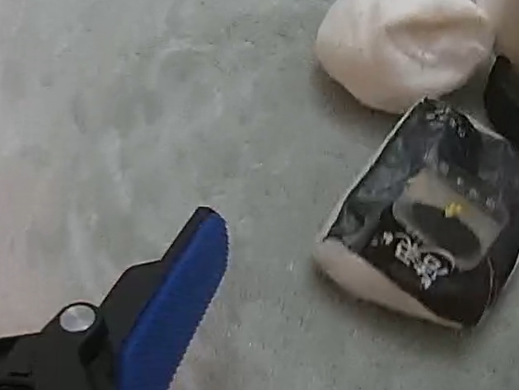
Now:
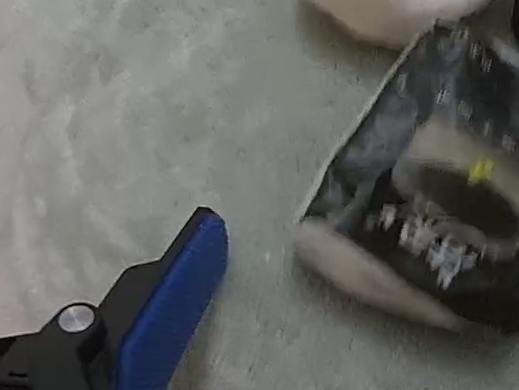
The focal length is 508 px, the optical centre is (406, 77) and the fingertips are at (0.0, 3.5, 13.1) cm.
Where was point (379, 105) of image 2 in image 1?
[381, 160]
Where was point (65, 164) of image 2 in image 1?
[115, 187]
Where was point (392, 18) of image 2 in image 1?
[392, 93]
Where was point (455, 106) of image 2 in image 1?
[436, 164]
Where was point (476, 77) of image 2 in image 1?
[453, 144]
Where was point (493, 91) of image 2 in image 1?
[465, 155]
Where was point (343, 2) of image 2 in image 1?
[354, 77]
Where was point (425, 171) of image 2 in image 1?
[415, 208]
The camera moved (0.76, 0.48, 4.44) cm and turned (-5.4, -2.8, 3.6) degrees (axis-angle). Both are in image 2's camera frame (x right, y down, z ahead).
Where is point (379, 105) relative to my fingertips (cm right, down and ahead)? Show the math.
Same point in image 1: (381, 160)
Lens distortion: small
With the camera's turn undone = (381, 160) rotated by (5.4, 2.8, -3.6) degrees = (410, 112)
Shift in x = 410 - 379 = 31 px
Pixels from centre = 410 - 406 = 4 px
Depth = (focal length * move right - pixels from centre * move ahead) / shift = (508 * 0.76 - 4 * 4.44) / 31 = (386.08 - 17.76) / 31 = 368.32 / 31 = 11.9 cm
Right of the camera = (x - centre x) * depth / focal length = (379 - 406) * 11.9 / 508 = -0.6 cm
Down from the camera = (y - centre y) * depth / focal length = (105 - 77) * 11.9 / 508 = 0.7 cm
Offset = (right, down, depth) - fingertips = (-0.6, 0.7, 11.9) - (0.0, 3.5, 13.1) = (-0.6, -2.8, -1.2) cm
Between the fingers? no
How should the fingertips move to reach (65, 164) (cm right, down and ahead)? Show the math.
Same point in image 1: (115, 187)
Lens distortion: too large to triangulate
Depth ≈ 13.2 cm
Right of the camera ≈ -10.8 cm
Down from the camera ≈ 2.7 cm
Offset = (right, down, depth) - fingertips = (-10.8, 2.7, 13.2) - (0.0, 3.5, 13.1) = (-10.8, -0.8, 0.1) cm
Between the fingers? no
